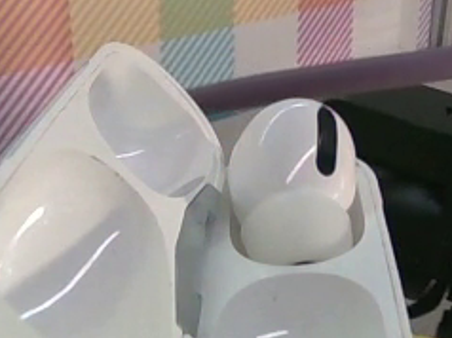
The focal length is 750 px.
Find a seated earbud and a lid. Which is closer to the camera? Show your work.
Seated earbud: pixel (295, 152), depth ≈ 8.5 cm
Lid: pixel (78, 242), depth ≈ 6.4 cm
Compare the depths: 6.4 < 8.5
Closer: lid
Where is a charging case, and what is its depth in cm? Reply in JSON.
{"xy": [92, 318], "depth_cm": 5.9}
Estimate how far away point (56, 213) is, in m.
0.06
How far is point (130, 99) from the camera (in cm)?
8.8
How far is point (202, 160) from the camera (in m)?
0.09
